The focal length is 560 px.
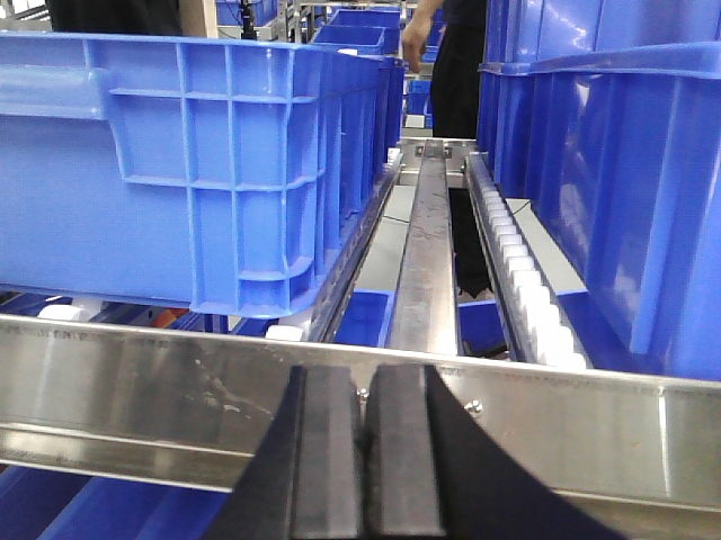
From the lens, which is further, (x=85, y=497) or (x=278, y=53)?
(x=85, y=497)

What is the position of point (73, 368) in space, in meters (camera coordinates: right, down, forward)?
(-0.152, 0.063, 0.297)

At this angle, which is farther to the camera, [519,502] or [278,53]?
[278,53]

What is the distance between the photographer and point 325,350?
0.912 ft

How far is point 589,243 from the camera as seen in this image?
1.299 feet

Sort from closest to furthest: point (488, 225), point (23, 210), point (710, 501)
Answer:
point (710, 501)
point (23, 210)
point (488, 225)

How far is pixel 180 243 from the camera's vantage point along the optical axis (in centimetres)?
33.3

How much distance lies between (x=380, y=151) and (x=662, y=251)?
528mm

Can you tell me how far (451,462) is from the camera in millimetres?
79

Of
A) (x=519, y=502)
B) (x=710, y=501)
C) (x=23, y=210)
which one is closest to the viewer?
(x=519, y=502)

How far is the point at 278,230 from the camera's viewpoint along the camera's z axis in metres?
0.330

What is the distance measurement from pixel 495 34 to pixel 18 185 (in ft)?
2.405

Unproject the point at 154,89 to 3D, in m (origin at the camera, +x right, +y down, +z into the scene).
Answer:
(-0.109, -0.087, 0.299)

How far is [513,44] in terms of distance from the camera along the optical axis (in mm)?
708

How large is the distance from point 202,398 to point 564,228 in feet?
1.203

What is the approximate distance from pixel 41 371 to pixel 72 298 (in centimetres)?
10.3

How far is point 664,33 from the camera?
642mm

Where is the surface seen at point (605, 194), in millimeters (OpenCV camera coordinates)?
(163, -38, 368)

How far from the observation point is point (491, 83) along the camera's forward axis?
81.9cm

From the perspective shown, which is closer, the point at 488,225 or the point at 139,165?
the point at 139,165

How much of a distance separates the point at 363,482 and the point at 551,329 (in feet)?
0.925

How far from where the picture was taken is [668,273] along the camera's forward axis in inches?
10.92
